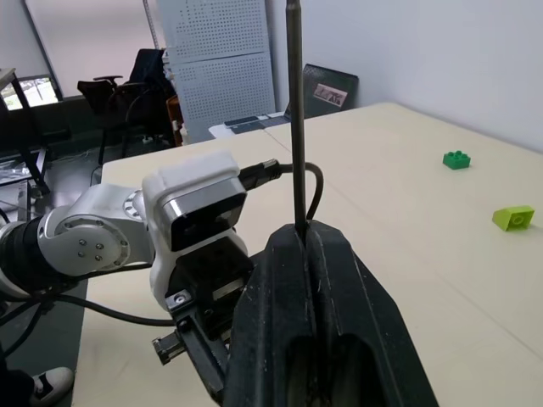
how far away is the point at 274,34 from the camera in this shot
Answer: About 1.40m
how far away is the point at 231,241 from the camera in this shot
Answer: About 0.20m
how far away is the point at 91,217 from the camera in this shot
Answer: About 0.23m
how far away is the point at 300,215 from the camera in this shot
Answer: About 0.10m
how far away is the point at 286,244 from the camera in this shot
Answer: About 0.08m
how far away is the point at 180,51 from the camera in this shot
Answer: About 1.35m
